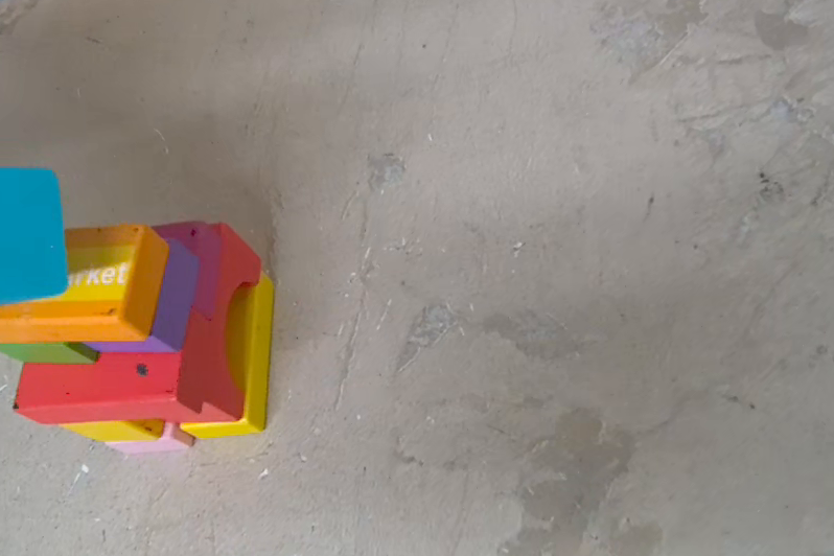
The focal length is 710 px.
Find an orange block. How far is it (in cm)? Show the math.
Location: (105, 309)
Endpoints: (69, 228), (71, 340)
Size in the image = √((71 − 69)² + (340 − 228)²) = 112 px
True size ≈ 3.1 cm
Depth = focal length × true size ÷ size in the image = 710 × 3.1 ÷ 112 = 19.7 cm
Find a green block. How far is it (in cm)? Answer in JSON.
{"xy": [42, 352], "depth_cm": 22.0}
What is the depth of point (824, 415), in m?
0.21
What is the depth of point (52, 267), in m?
0.17
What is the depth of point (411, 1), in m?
0.32
